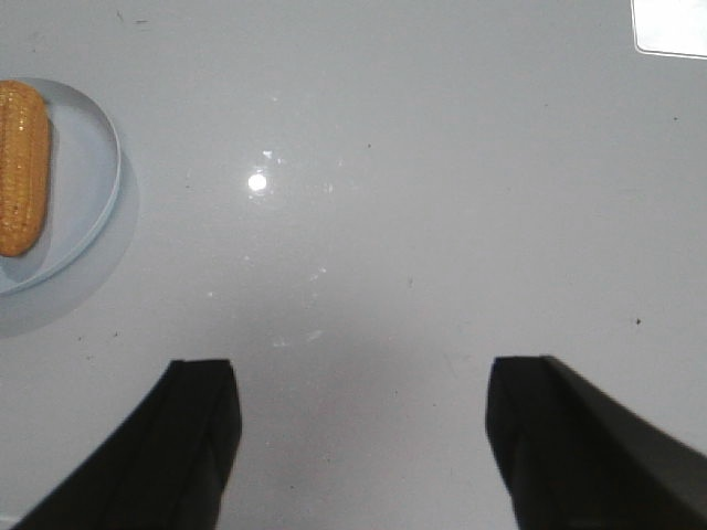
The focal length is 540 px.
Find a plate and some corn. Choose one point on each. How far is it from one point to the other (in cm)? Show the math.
Plate: pixel (84, 177), depth ≈ 41.1 cm
Corn: pixel (23, 110), depth ≈ 38.9 cm
Offset across the image ≈ 5.5 cm
Depth offset = 41.1 - 38.9 = 2.2 cm
Distance = sqrt(offset across the image^2 + depth offset^2) = sqrt(5.5^2 + 2.2^2) = 5.9 cm
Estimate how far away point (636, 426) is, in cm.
8.4
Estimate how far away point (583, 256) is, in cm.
38.0
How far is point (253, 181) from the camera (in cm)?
40.8
